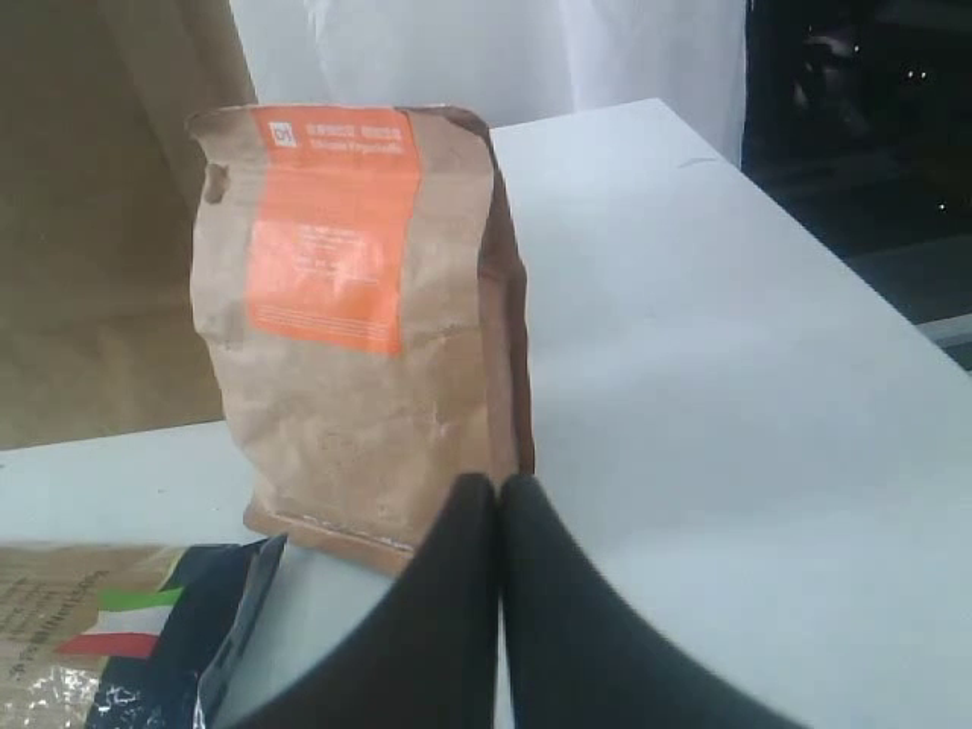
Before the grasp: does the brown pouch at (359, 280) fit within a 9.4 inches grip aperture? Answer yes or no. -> Yes
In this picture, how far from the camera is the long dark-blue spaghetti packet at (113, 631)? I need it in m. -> 0.302 meters
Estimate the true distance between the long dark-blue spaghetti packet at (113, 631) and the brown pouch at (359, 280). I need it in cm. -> 17.6 centimeters
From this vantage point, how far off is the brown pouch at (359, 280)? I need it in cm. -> 26.6 centimeters
